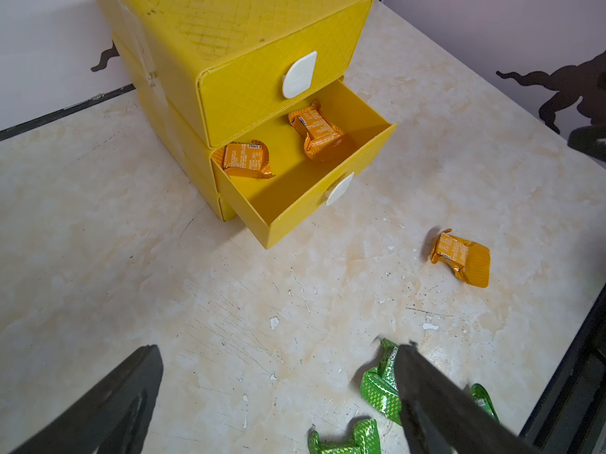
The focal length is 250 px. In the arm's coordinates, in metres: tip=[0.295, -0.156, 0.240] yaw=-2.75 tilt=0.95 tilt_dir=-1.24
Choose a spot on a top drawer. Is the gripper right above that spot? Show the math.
Top drawer: at (219, 51)
Spot straight below the gripper: (257, 360)
Gap right in the picture ≈ -0.035 m
Gap up in the picture ≈ 0.179 m
Picture right, in the arm's axes = (cos(yaw), sin(yaw)) = (cos(-2.75), sin(-2.75)) = (-0.924, -0.382)
Picture up, in the arm's axes = (-sin(yaw), cos(yaw)) = (0.382, -0.924)
Move = gap right × picture right + gap up × picture up = -0.035 × (-0.924, -0.382) + 0.179 × (0.382, -0.924) = (0.101, -0.152) m
Target = tip + move = (0.295, -0.156) + (0.101, -0.152) = (0.396, -0.308) m
Length of the move = √(0.101² + (-0.152)²) = 0.182 m
Lined up (within 0.02 m)? 0.182 ≥ 0.02, so no
